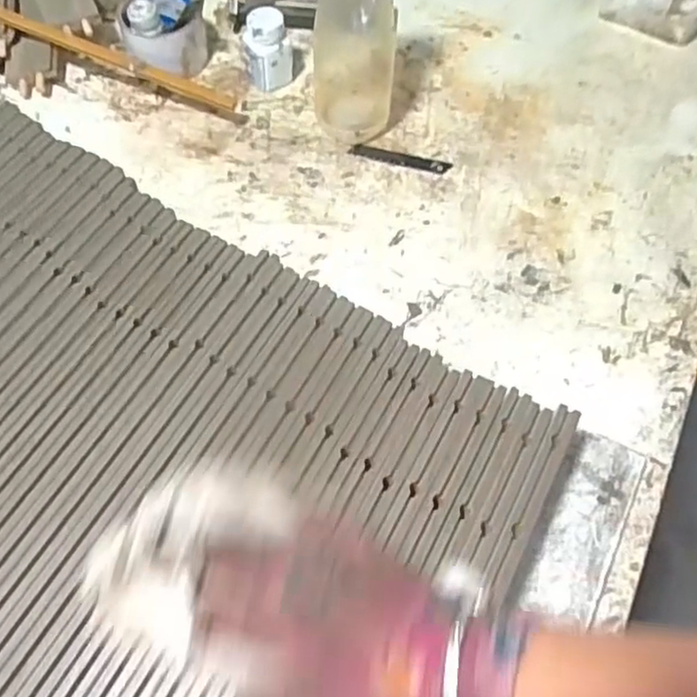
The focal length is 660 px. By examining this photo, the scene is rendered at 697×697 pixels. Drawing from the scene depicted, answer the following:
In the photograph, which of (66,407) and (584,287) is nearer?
(66,407)

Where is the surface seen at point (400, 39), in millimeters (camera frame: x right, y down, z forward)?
(57, -343, 734)

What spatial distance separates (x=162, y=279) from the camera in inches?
18.87

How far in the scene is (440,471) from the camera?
413 millimetres

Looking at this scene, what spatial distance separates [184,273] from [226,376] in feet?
0.301

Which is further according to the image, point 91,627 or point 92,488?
point 92,488

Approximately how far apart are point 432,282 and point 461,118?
20.9 centimetres

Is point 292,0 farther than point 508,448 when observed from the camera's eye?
Yes

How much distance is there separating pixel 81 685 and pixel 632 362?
44.7 cm

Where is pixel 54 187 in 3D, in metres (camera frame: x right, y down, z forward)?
(-0.233, -0.127, 0.519)

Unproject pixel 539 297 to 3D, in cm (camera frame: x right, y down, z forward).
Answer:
(16.2, -4.3, 56.9)

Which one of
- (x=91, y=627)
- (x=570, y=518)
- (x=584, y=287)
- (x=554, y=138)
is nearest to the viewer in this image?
(x=91, y=627)

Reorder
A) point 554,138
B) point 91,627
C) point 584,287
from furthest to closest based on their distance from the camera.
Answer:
point 554,138, point 584,287, point 91,627

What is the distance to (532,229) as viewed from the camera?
60.5 cm

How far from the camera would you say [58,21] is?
0.663 meters

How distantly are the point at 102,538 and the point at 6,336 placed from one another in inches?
6.51

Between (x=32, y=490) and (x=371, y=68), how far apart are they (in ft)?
1.443

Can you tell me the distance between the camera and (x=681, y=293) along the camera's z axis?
0.575m

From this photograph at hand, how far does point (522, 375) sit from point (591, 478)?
9.5cm

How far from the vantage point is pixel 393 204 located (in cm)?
61.7

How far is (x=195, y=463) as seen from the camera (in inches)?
16.14

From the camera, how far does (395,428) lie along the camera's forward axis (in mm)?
427

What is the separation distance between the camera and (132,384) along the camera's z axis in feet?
1.436
